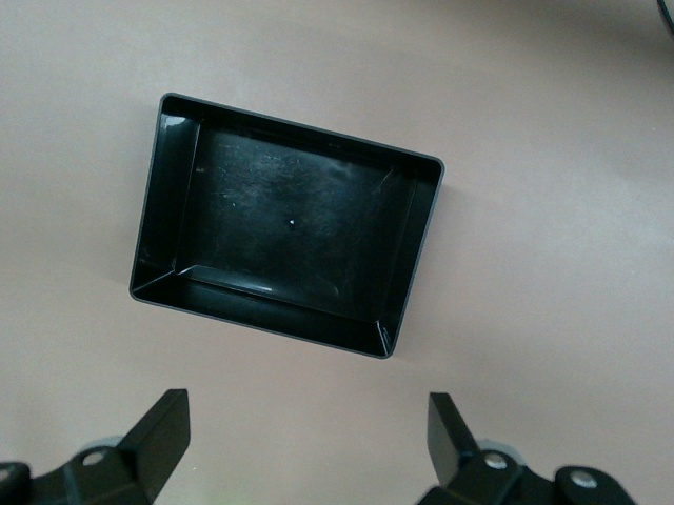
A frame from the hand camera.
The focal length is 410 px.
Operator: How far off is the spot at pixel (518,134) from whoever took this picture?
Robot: around 21 inches
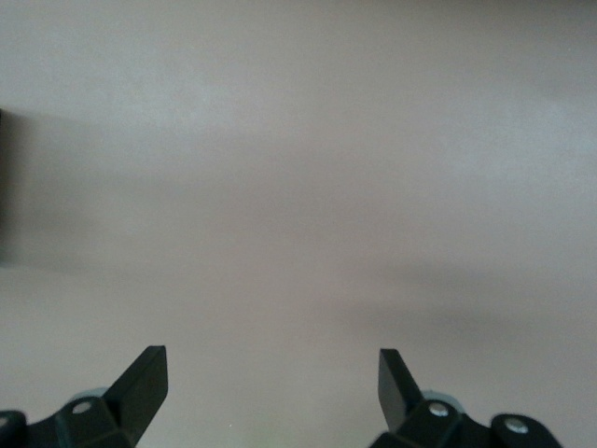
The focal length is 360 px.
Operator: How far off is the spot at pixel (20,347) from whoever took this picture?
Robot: around 25 inches
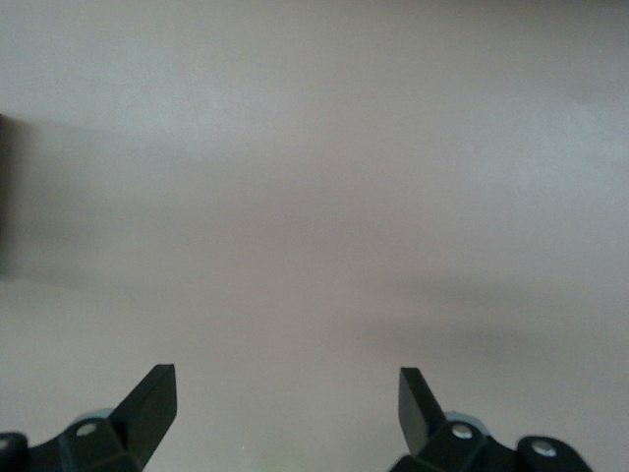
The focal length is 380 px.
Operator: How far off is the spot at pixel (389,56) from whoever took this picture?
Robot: around 21 inches
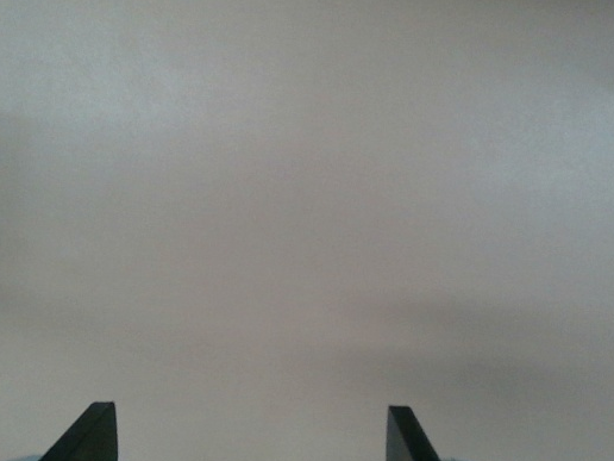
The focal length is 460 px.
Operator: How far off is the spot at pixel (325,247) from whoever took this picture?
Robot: around 23 inches
